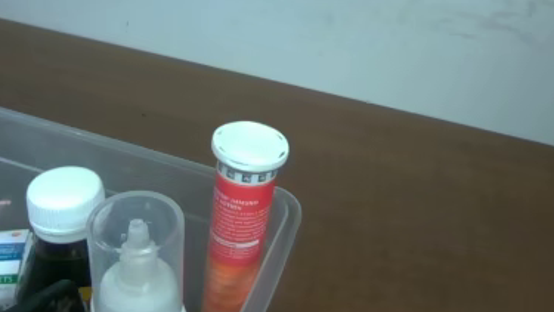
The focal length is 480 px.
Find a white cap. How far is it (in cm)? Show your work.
Position in the image: (64, 191)
Edges: (65, 167), (65, 243)
Span in pixels = 243 − 167 = 76 px
Actual span ≈ 3.4 cm
Distance = focal length × actual span / span in pixels = 480 × 3.4 / 76 = 21.5 cm
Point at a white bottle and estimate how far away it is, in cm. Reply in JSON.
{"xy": [136, 221], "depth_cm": 16.3}
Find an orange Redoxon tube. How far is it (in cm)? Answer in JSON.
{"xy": [248, 145], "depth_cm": 21.8}
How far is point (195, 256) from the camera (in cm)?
28.9
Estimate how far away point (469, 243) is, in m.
0.415
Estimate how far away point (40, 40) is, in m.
0.641
